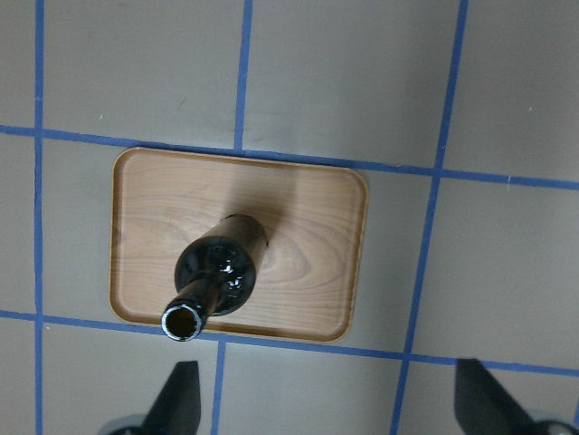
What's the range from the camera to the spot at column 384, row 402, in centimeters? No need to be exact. 56
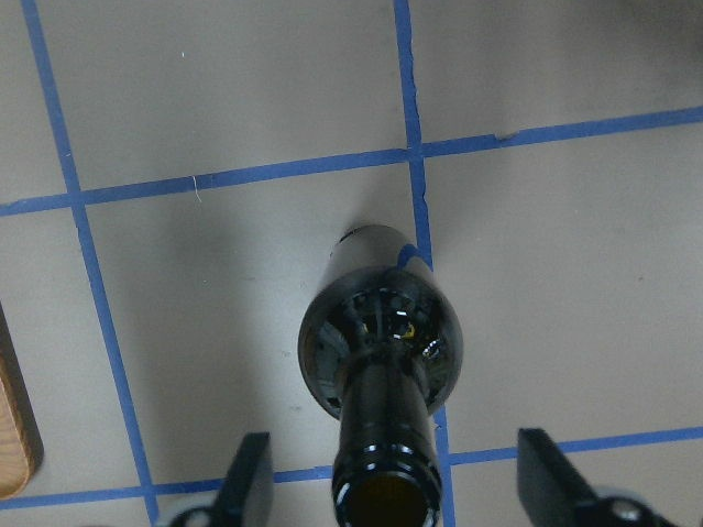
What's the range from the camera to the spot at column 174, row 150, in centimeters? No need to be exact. 37
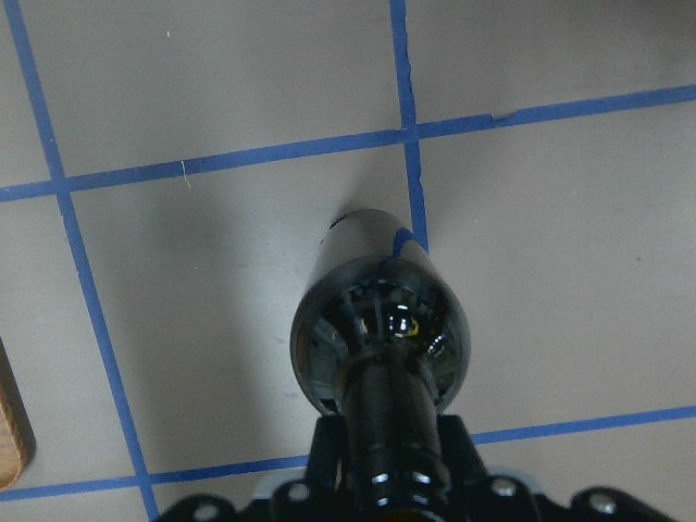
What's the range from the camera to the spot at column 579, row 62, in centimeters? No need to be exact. 32
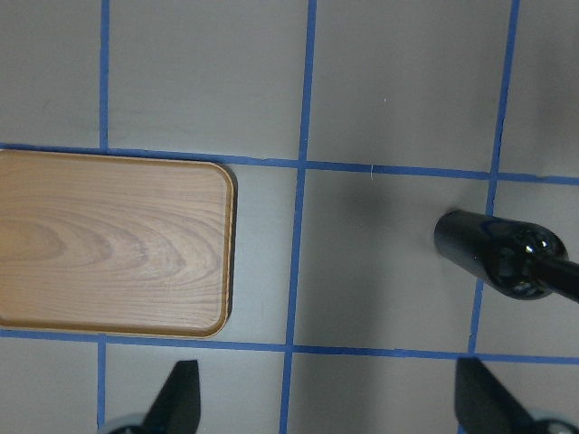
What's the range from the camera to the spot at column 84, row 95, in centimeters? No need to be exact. 50
